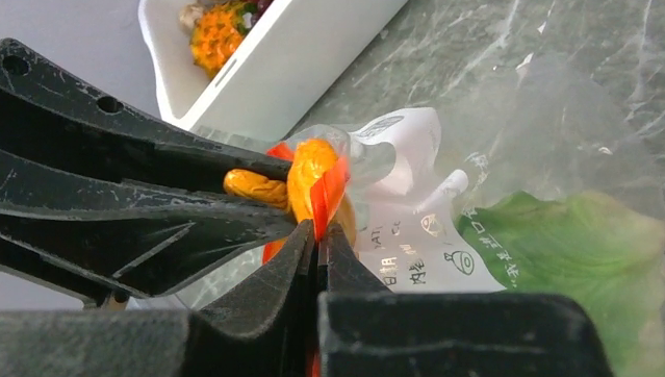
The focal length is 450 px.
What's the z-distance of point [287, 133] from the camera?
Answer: 59 cm
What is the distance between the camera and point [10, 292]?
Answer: 67 cm
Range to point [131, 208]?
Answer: 16 cm
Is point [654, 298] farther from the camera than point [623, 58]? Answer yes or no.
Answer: no
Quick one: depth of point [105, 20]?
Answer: 64 cm
